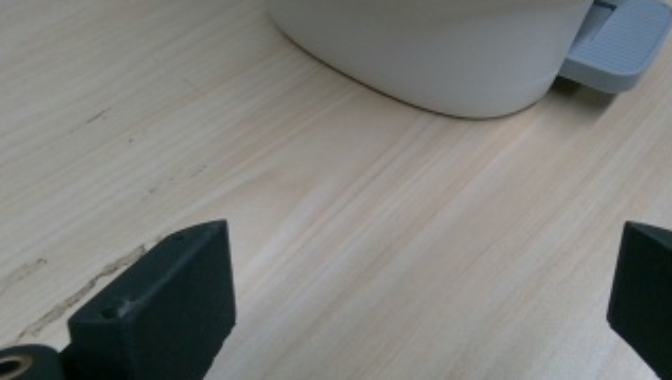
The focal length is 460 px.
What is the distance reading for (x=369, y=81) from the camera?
226mm

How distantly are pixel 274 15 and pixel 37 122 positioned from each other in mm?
126

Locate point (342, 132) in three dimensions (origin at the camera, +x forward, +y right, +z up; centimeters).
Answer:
(21.7, 0.4, 2.6)

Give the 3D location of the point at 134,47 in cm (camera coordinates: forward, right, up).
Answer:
(26.3, -10.7, 7.6)

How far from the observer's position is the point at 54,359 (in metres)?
0.064

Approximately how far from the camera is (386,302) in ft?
0.549

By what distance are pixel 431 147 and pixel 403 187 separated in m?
0.027

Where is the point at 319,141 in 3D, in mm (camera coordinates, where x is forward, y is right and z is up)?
(215, -7, 22)

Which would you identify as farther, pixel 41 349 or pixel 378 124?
pixel 378 124

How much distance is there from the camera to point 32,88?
0.814ft

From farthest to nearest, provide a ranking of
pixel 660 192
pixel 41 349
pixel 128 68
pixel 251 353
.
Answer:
pixel 128 68 → pixel 660 192 → pixel 251 353 → pixel 41 349

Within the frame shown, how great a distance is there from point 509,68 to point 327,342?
0.131 m

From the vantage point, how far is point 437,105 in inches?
8.41

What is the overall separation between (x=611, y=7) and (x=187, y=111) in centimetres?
21.4

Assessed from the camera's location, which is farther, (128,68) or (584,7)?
(128,68)

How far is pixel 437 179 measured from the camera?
198mm

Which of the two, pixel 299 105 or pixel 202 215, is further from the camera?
pixel 299 105

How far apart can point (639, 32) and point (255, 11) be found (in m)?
0.203

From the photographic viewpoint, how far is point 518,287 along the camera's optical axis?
16.7 centimetres

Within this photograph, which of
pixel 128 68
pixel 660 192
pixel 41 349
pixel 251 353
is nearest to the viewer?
pixel 41 349

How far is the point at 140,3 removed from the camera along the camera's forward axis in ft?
0.944

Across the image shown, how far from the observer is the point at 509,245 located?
0.584 feet
